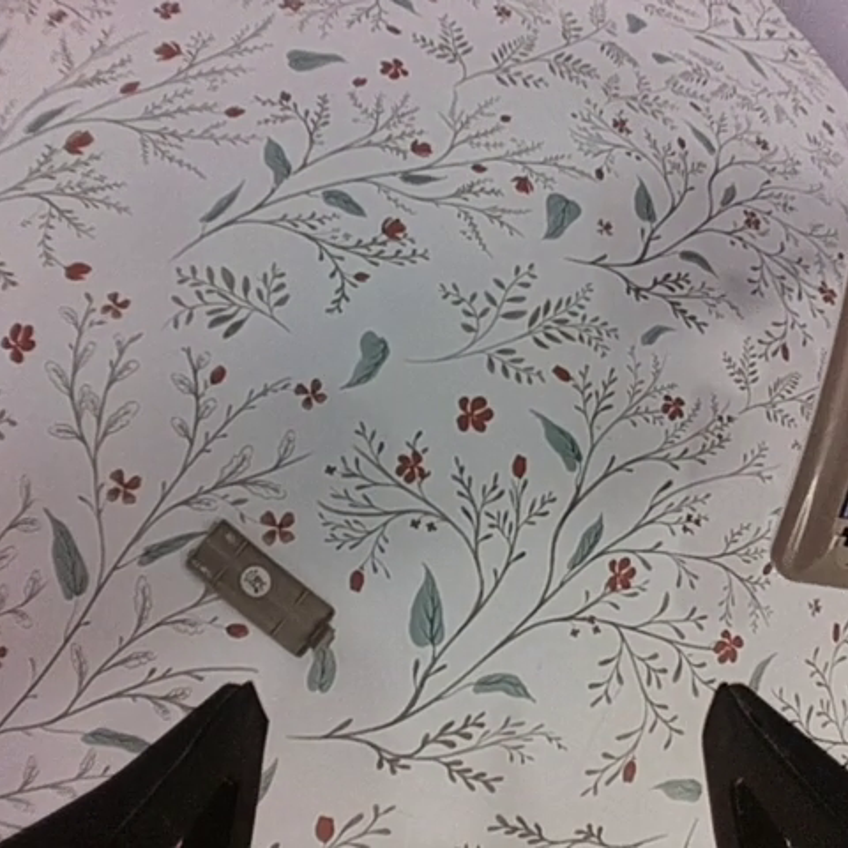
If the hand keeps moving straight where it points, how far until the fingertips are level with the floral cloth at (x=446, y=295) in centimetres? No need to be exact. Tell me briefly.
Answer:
Close to 20 centimetres.
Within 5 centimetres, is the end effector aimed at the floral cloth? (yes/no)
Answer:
Yes.
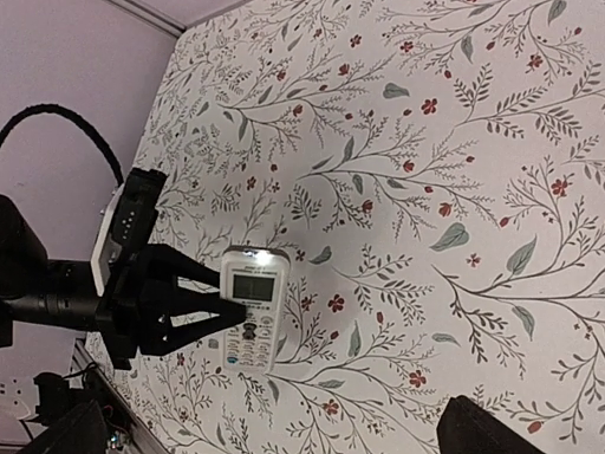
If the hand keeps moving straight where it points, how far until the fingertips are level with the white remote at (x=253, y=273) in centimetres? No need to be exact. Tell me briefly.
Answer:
Close to 18 centimetres.
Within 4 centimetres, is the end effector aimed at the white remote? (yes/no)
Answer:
No.
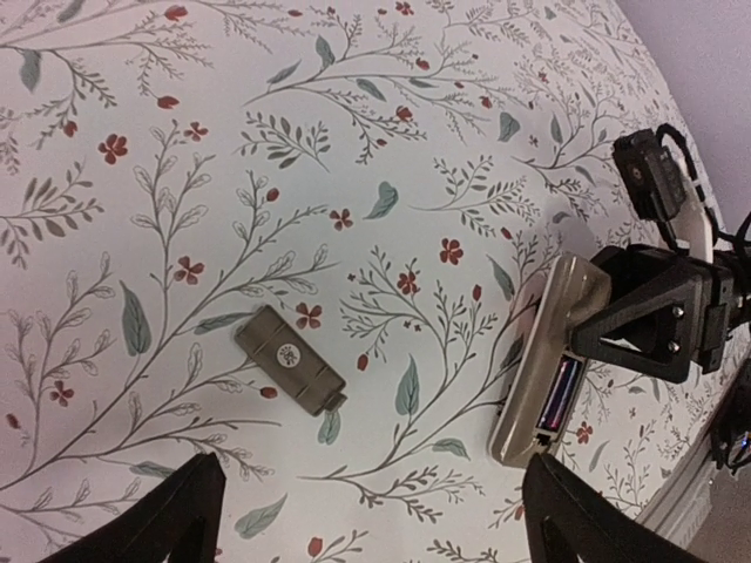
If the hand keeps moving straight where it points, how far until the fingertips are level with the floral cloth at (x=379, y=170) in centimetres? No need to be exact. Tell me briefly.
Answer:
Close to 17 centimetres.
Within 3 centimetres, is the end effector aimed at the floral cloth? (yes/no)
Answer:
No.
